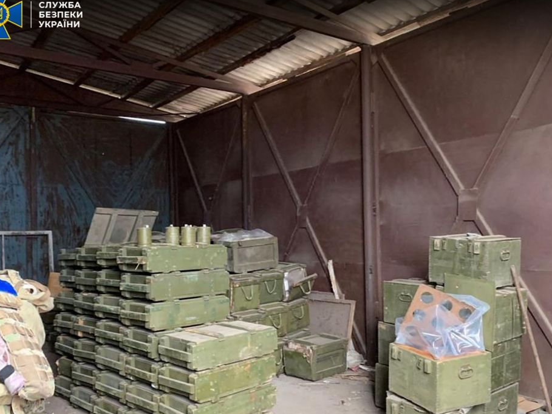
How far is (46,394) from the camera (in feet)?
10.7

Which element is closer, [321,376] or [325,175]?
[321,376]

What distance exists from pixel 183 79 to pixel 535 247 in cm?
623

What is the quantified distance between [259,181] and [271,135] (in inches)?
37.3

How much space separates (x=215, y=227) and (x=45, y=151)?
4111mm

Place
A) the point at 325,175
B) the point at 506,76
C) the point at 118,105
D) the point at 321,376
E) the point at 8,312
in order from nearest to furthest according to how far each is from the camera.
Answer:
the point at 8,312
the point at 506,76
the point at 321,376
the point at 325,175
the point at 118,105

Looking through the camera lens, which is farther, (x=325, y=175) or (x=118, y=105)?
(x=118, y=105)

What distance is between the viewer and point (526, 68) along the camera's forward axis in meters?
5.04

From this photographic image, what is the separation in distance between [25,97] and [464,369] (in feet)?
33.9

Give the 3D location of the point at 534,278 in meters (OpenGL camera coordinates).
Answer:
(2.79, -0.77, -4.98)

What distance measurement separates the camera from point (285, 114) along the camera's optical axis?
847 centimetres

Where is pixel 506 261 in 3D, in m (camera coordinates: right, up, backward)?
(2.17, -0.51, -4.36)

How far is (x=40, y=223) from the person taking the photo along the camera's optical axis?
414 inches

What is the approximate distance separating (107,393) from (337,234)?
395 cm

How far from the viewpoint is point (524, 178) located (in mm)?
5064

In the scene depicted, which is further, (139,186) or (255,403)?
(139,186)

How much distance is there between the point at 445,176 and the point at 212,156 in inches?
237

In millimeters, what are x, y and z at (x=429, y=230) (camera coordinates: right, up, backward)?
(2006, -305, -6077)

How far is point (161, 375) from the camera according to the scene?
4.42 metres

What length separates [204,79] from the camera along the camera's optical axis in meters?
8.65

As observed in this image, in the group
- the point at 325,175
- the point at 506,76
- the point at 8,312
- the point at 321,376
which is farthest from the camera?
the point at 325,175

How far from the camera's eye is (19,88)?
1046 cm

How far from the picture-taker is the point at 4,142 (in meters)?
10.1
